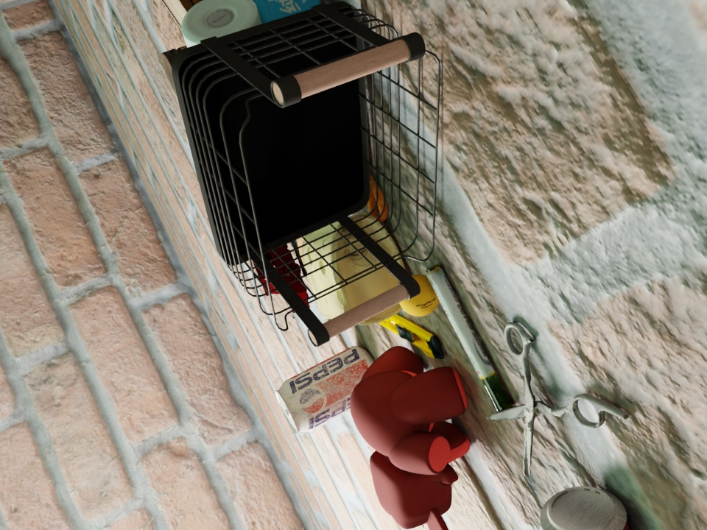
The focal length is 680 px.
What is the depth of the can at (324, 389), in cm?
94.5
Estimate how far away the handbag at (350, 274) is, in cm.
72.8
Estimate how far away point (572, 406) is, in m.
0.526
